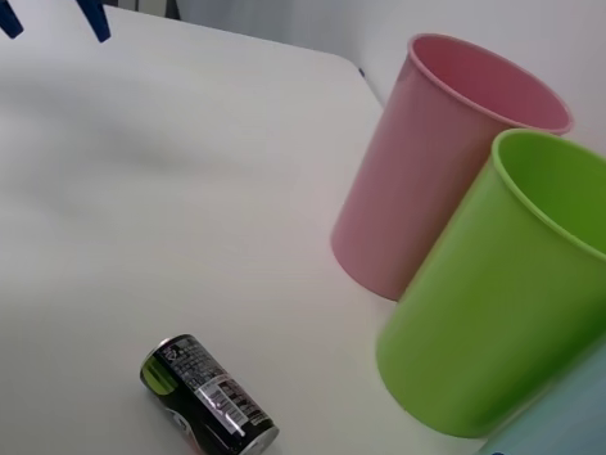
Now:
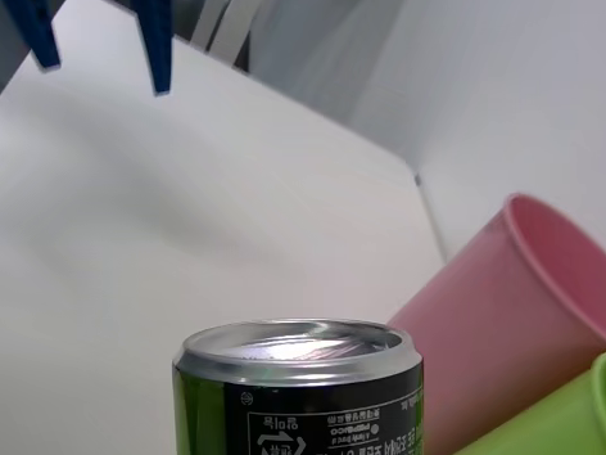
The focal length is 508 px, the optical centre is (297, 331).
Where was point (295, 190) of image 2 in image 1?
[250, 109]
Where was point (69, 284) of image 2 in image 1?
[86, 224]
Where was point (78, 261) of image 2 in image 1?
[87, 206]
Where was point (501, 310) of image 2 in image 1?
[427, 131]
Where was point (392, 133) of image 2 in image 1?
[328, 36]
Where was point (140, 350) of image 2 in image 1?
[157, 258]
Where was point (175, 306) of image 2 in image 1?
[174, 221]
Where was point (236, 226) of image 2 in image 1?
[206, 150]
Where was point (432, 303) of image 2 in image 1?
[377, 151]
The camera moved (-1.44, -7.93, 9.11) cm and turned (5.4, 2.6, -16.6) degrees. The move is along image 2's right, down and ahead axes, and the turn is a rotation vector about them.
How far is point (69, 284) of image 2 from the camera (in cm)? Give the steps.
Match in image 1: (86, 224)
Lens distortion: small
With the camera's turn undone = (86, 224) rotated by (-5.4, -2.6, 16.6) degrees = (96, 212)
Shift in y = 212 - 284 = -72 px
Pixels from centre = 212 - 331 = -119 px
Depth = (focal length * move down - pixels from centre * move ahead) / shift = (508 * (-7.93) - (-119) * 9.11) / (-72) = (-4028.44 - (-1084.09)) / (-72) = -2944.35 / (-72) = 40.9 cm
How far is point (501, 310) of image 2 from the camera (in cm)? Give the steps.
Match in image 1: (427, 131)
Lens distortion: small
With the camera's turn undone = (427, 131) rotated by (-5.4, -2.6, 16.6) degrees = (442, 226)
Shift in y = 226 - 310 = -84 px
Pixels from centre = 226 - 331 = -105 px
Depth = (focal length * move down - pixels from centre * move ahead) / shift = (508 * (-7.93) - (-105) * 9.11) / (-84) = (-4028.44 - (-956.55)) / (-84) = -3071.89 / (-84) = 36.6 cm
